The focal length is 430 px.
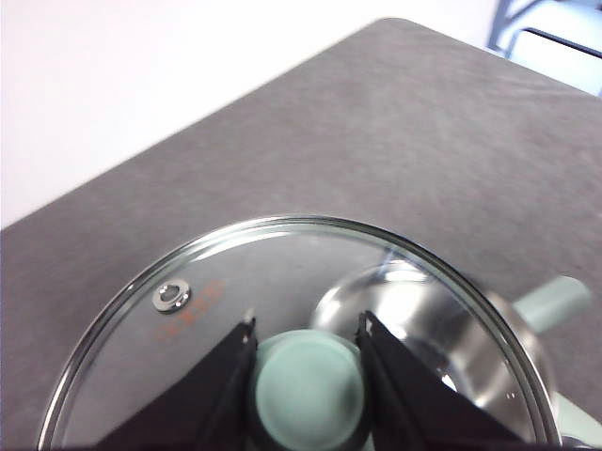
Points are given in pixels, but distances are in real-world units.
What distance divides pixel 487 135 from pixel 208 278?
1.971 ft

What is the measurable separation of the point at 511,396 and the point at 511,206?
0.47 m

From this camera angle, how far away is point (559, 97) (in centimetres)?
71.4

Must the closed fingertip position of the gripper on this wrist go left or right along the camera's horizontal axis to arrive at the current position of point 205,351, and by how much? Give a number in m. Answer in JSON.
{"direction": "left", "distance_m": 0.035}

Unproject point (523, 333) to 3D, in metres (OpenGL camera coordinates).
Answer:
(0.154, -0.077, -0.307)

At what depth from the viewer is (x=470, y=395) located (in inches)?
5.53

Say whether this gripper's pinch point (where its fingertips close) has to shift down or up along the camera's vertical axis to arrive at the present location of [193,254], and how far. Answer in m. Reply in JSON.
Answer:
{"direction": "up", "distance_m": 0.019}

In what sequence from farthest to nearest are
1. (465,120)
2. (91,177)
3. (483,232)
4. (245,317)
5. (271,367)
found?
(465,120) > (91,177) > (483,232) > (245,317) > (271,367)

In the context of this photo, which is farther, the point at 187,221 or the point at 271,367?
the point at 187,221

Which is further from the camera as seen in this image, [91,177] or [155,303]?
[91,177]

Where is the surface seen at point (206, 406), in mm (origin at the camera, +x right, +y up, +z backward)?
(-19, -33, -79)

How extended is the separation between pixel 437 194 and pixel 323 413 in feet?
1.68

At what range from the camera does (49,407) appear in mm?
131

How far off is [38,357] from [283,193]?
0.32m

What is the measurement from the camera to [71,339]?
1.411 ft

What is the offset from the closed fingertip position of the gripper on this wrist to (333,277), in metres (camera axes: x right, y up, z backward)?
(0.008, 0.011, -0.034)

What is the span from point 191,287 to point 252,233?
31 mm

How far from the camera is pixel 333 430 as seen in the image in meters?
0.09

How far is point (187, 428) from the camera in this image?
7.2cm

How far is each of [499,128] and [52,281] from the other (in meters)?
0.64

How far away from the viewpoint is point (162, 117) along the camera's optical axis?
0.61 metres

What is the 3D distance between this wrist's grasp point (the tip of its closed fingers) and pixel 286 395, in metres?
0.03

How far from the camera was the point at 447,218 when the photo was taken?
0.54 m

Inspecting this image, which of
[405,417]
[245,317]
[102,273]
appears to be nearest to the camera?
[405,417]

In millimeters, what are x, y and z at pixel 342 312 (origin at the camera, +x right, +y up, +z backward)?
(12, -30, -147)

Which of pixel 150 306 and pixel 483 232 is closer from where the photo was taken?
pixel 150 306

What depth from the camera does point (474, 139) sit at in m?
0.64
